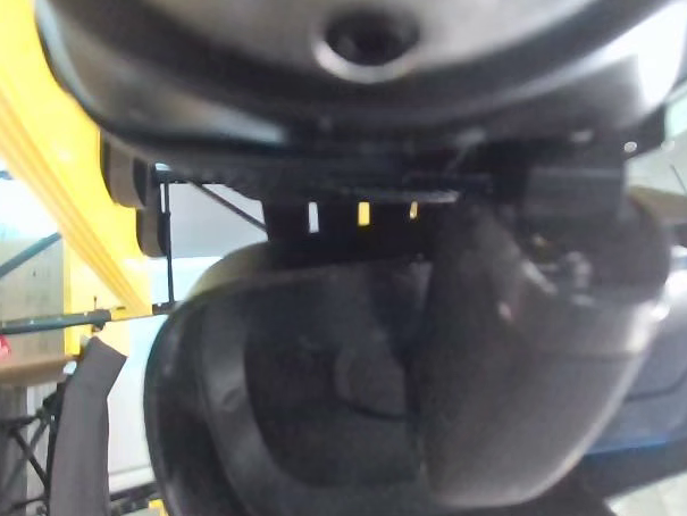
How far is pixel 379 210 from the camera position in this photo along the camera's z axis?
3.75 inches

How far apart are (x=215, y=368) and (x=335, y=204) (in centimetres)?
5.7

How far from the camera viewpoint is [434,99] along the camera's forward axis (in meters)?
0.05

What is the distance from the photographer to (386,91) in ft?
0.15

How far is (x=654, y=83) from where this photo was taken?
0.04 metres

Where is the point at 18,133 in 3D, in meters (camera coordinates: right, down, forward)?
(-0.389, -0.149, 0.431)

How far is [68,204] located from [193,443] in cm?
60.0

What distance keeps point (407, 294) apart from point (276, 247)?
0.04 meters

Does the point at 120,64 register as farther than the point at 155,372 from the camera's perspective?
No

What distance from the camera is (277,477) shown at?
99 millimetres

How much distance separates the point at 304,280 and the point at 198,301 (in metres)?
0.03

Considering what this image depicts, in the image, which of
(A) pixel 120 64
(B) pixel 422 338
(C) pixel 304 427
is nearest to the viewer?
(A) pixel 120 64

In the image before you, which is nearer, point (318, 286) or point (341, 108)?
point (341, 108)

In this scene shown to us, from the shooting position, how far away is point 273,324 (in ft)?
0.30

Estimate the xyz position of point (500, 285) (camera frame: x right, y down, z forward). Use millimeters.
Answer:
(23, 4, 48)

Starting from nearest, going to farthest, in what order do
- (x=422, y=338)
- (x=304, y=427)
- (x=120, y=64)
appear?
(x=120, y=64) < (x=422, y=338) < (x=304, y=427)

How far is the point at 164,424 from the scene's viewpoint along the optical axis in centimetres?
9.0

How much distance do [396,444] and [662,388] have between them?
115 millimetres

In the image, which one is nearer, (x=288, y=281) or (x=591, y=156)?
(x=591, y=156)

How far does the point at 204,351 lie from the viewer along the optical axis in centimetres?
9.4

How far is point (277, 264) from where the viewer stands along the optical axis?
9.0 centimetres

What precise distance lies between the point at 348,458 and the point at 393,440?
0.01 m

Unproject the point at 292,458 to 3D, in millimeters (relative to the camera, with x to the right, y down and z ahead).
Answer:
(-15, 60, 99)
